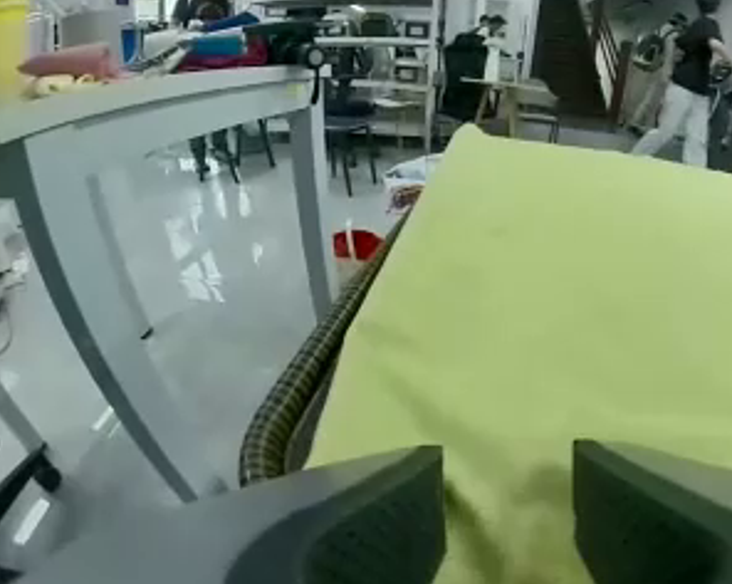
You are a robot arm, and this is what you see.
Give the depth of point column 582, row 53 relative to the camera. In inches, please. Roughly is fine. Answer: 189 in
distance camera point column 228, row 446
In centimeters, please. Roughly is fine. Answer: 96 cm
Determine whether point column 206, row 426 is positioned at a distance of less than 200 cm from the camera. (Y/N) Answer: Y
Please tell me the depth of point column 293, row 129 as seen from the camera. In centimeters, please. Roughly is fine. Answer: 70 cm
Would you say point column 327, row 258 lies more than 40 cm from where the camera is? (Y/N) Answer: Y
